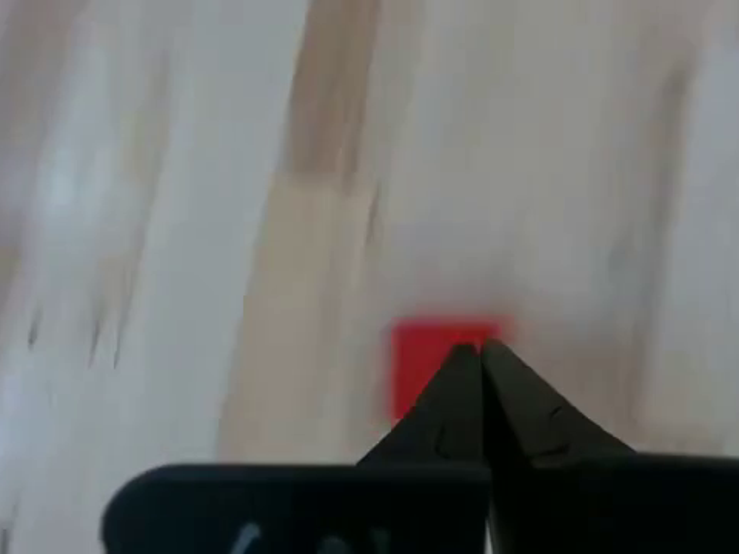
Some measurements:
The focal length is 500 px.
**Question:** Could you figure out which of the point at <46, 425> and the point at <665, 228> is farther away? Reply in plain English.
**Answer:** The farther one is the point at <46, 425>.

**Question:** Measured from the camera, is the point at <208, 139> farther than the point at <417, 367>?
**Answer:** yes

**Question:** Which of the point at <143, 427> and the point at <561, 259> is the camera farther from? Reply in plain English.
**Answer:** The point at <143, 427> is more distant.

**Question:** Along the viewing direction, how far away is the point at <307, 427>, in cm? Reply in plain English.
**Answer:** That's 16.6 cm.

